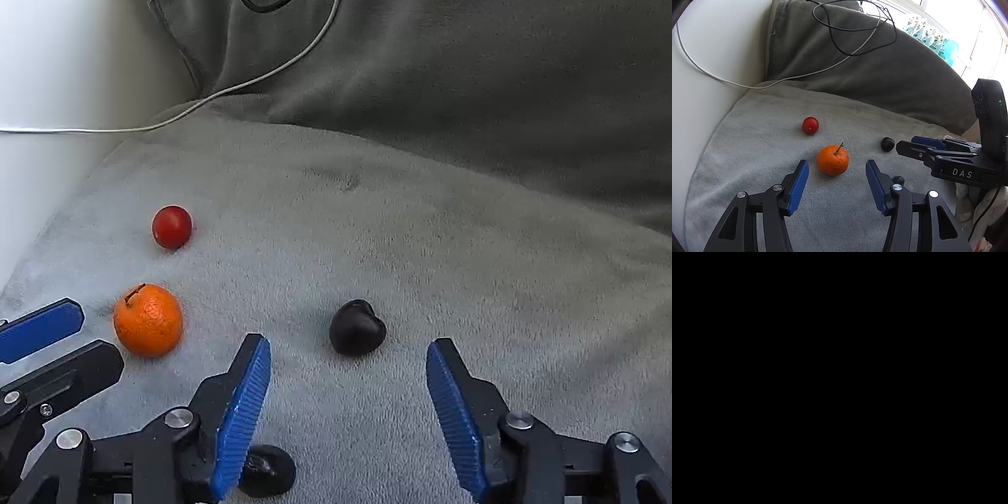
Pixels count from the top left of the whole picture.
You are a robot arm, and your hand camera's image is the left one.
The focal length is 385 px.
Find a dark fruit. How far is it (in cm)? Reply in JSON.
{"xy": [355, 327], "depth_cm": 15.3}
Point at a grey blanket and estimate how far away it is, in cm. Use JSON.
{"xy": [404, 242], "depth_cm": 19.0}
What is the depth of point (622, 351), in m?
0.13
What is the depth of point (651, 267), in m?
0.15
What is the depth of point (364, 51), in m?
0.23
